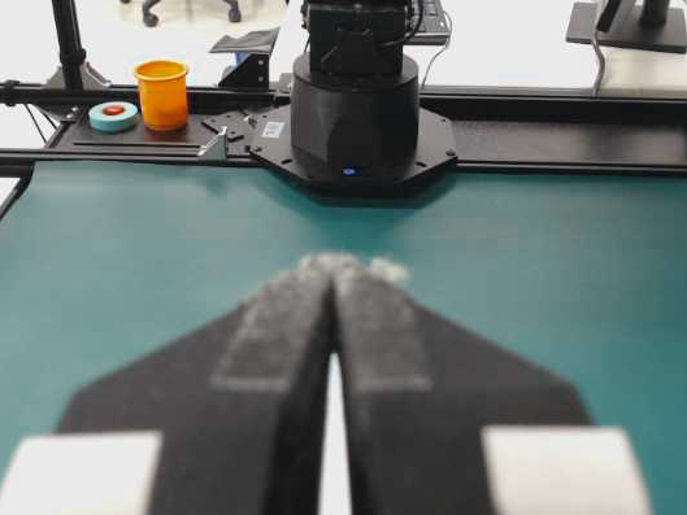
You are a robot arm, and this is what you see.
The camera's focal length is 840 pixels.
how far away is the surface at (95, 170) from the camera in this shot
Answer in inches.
about 32.4 inches
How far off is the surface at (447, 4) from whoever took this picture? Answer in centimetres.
about 136.2 centimetres
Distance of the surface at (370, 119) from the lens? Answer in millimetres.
about 753 millimetres
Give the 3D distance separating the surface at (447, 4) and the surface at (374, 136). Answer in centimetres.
about 68.6 centimetres
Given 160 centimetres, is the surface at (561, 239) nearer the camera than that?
yes
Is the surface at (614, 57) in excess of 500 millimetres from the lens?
yes
